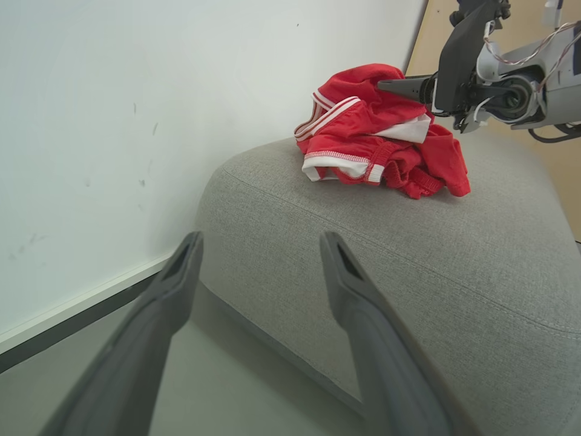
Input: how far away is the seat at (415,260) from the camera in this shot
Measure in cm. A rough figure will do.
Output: It's about 34cm away.
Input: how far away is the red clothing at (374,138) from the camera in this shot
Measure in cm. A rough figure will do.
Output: It's about 38cm away.
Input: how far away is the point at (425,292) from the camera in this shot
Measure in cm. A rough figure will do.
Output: It's about 33cm away.
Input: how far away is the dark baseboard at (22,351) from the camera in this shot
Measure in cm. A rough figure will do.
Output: It's about 40cm away.
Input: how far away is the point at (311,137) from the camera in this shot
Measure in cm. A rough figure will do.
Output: It's about 45cm away.
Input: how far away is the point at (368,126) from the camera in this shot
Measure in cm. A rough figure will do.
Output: It's about 38cm away.
